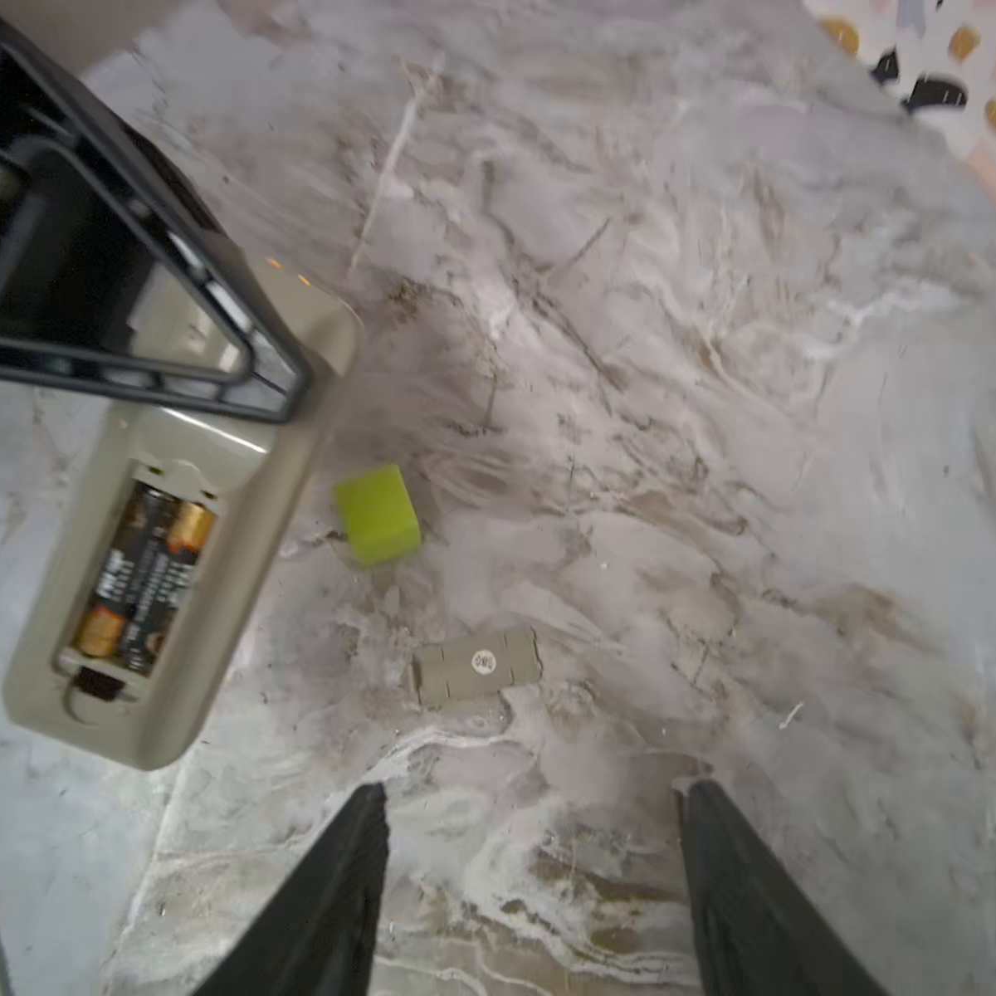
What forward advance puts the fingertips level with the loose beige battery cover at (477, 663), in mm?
133 mm
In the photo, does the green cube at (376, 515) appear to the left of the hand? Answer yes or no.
yes
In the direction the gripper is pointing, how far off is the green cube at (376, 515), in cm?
15.3 cm
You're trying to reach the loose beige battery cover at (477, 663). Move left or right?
left
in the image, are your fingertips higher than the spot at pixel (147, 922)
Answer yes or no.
yes
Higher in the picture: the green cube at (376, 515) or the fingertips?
the green cube at (376, 515)
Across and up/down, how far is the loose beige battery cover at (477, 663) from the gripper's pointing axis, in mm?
24 mm left, 92 mm down
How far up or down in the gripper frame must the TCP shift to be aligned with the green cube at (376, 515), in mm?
31 mm down
